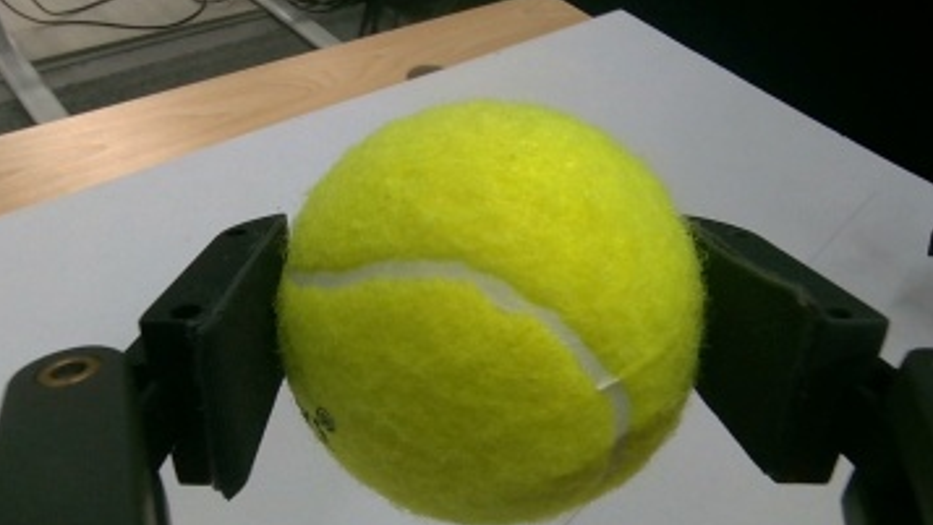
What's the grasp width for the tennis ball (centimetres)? Measured across, the tennis ball comes to 6.6 cm.
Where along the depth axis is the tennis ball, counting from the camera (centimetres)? The camera's distance to the tennis ball comes out to 7.4 cm.
